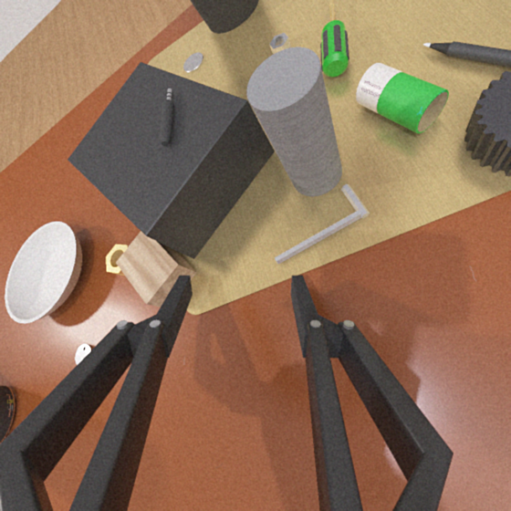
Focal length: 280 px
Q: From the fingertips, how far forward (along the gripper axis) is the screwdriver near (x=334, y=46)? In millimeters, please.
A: 111
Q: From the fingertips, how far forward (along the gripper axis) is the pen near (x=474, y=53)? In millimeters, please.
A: 72
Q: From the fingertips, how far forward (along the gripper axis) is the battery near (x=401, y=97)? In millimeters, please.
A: 50
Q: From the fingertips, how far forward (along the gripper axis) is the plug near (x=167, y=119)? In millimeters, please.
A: 70
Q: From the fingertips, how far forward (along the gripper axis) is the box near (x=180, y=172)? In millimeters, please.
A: 42
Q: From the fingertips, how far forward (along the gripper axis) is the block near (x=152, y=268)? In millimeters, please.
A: 36
